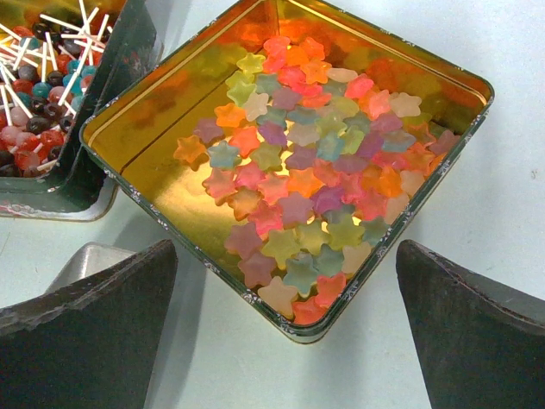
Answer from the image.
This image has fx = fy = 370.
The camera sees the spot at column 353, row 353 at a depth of 19.5 centimetres.
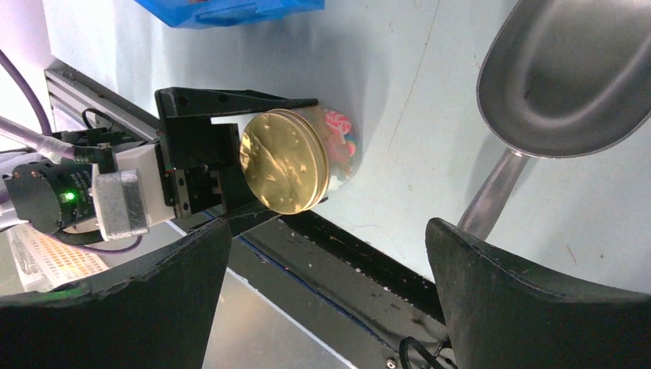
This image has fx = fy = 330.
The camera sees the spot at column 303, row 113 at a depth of 25.9 centimetres.
